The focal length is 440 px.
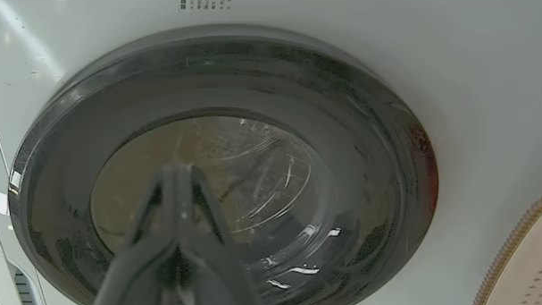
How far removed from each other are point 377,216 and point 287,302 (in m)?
0.197

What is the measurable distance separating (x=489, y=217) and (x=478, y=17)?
283 mm

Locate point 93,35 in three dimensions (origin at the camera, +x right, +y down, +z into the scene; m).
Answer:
(-0.165, -0.111, 0.388)

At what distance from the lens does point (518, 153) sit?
0.567 m

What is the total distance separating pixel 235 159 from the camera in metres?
0.541

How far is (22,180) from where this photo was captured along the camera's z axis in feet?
1.366

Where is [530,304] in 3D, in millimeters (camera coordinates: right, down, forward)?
(313, 187, 610)

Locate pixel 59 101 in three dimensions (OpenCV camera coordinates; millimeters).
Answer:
(-194, -48, 376)

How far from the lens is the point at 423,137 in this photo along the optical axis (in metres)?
0.471

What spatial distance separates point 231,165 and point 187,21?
0.204 metres

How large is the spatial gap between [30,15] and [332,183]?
369 mm

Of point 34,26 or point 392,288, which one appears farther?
point 392,288

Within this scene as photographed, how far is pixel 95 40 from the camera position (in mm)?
392

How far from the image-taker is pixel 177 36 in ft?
1.243

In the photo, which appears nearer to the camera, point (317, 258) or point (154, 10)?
point (154, 10)

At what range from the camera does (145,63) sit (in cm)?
36.9

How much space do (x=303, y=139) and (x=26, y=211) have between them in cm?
31.1

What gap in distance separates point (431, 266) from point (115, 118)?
0.492 m

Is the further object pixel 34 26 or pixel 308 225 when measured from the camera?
pixel 308 225

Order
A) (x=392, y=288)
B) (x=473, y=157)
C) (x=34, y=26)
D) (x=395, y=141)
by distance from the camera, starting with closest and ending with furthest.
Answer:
(x=34, y=26) → (x=395, y=141) → (x=473, y=157) → (x=392, y=288)

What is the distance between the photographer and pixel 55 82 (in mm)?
410

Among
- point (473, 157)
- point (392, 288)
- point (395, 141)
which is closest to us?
point (395, 141)

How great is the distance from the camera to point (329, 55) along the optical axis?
0.401m
